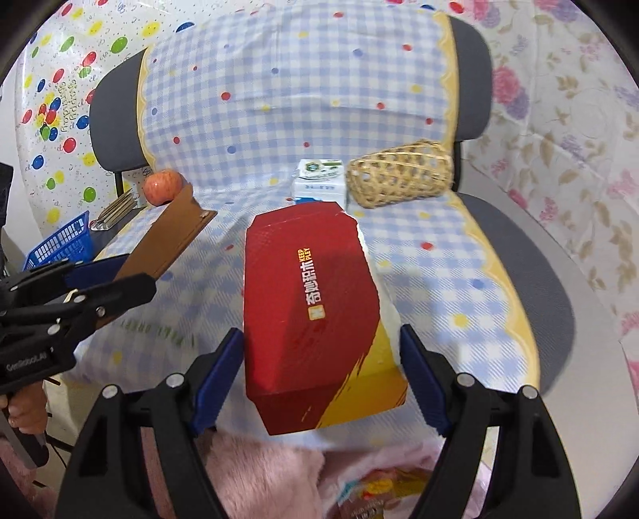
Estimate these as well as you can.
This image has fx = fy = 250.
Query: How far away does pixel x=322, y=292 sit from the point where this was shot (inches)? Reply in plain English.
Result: The distance between the lens and pixel x=322, y=292 is 4.9 in.
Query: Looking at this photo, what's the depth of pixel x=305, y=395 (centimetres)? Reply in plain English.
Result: Looking through the camera, pixel x=305, y=395 is about 9.5 cm away.
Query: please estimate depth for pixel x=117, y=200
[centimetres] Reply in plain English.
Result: From the lens, pixel x=117, y=200 is about 36.7 cm away.
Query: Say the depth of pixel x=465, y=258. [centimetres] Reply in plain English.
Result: The camera is separated from pixel x=465, y=258 by 23.2 cm.
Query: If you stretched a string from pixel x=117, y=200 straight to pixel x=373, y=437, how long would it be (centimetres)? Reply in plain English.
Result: The distance of pixel x=117, y=200 from pixel x=373, y=437 is about 56.9 cm.
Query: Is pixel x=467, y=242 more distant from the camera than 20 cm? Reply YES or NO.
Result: YES.
